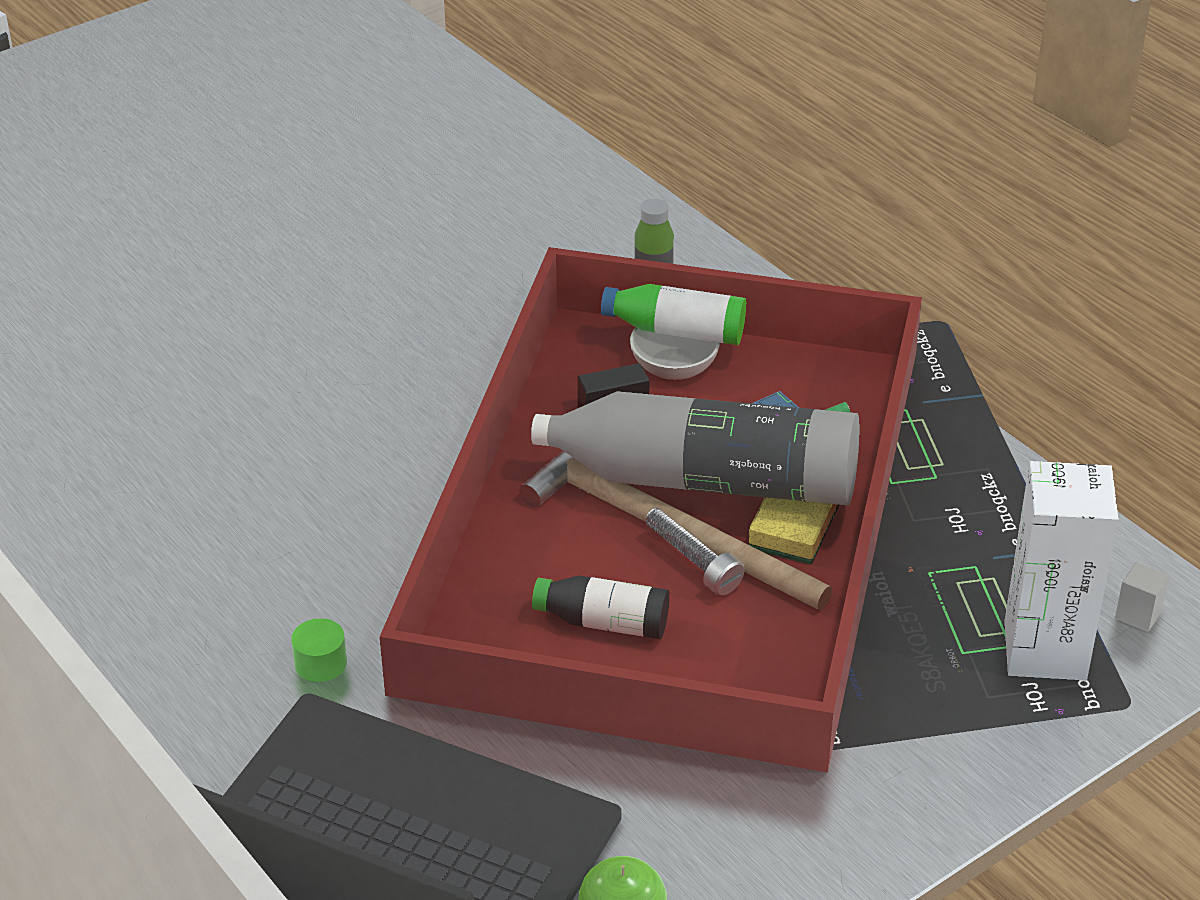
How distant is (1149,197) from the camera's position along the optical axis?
13.963ft

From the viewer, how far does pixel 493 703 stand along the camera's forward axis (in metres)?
2.00

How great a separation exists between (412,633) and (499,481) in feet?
0.98

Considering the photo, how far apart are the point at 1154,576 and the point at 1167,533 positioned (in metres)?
1.53

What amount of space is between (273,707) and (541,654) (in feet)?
0.81

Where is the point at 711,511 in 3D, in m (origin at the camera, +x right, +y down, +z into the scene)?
(0.109, 0.060, 2.206)

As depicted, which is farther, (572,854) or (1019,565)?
(1019,565)

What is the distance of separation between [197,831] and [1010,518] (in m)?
1.01

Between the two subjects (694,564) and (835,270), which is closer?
(694,564)

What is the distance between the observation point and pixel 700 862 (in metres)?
1.88

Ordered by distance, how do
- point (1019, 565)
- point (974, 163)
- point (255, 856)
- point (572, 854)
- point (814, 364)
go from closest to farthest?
point (255, 856), point (572, 854), point (1019, 565), point (814, 364), point (974, 163)

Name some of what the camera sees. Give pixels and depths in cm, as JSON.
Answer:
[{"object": "block", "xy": [1142, 597], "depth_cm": 206.1}, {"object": "box", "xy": [1060, 569], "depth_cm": 195.0}]

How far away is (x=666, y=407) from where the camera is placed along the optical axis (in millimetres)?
2149

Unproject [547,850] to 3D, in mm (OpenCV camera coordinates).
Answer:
(-44, 332, 1876)

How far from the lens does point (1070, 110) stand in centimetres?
442.8

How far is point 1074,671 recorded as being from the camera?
6.656ft

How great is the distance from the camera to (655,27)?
4741 mm

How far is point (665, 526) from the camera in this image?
7.026 ft
